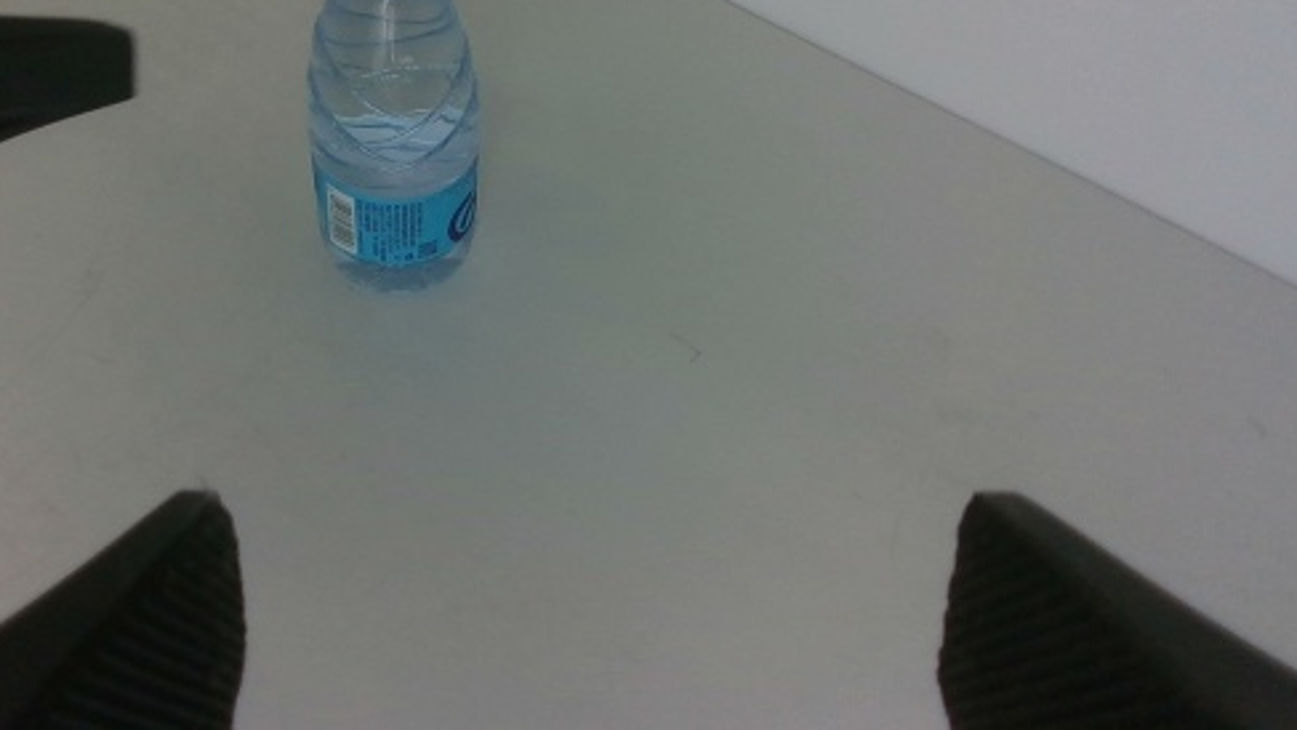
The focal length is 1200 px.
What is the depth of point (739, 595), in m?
0.427
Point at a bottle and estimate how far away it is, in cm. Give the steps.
Location: (392, 86)
Endpoints: (310, 89), (475, 89)
Size in the image = 475 - 310 = 165 px
Real size ≈ 6.0 cm
Distance = focal length * real size / size in the image = 1200 * 6.0 / 165 = 43.6 cm
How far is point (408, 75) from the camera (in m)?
0.419
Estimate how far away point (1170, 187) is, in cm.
56.0
